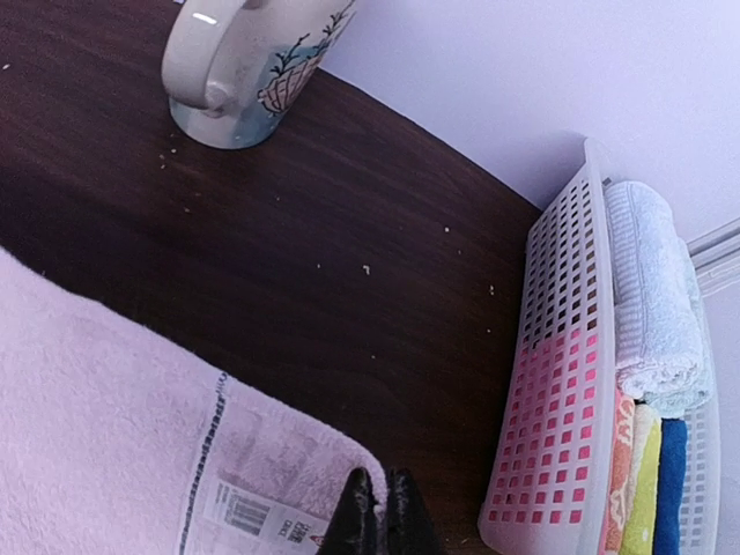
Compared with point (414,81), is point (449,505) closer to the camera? yes
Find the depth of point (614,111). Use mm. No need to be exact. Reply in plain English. Point (614,111) has a depth from the camera of 268mm.
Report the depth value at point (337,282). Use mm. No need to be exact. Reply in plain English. Point (337,282) sits 225mm from the camera.
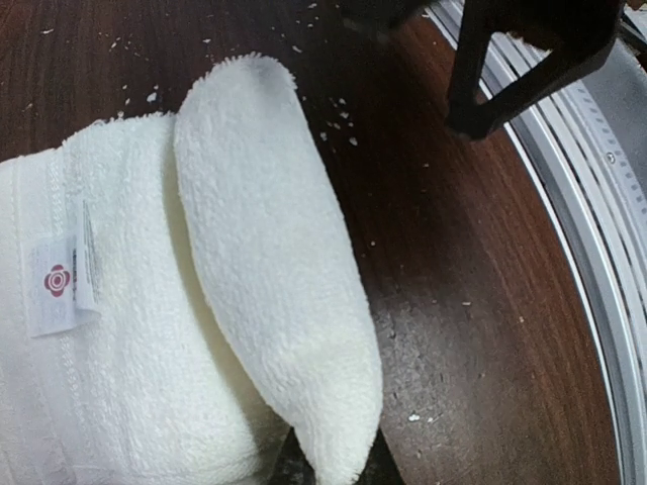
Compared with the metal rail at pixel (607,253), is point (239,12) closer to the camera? yes
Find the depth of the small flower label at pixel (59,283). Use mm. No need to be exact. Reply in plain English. The small flower label at pixel (59,283) has a depth from the camera of 74mm.
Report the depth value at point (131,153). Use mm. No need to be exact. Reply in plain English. Point (131,153) sits 87mm from the camera.
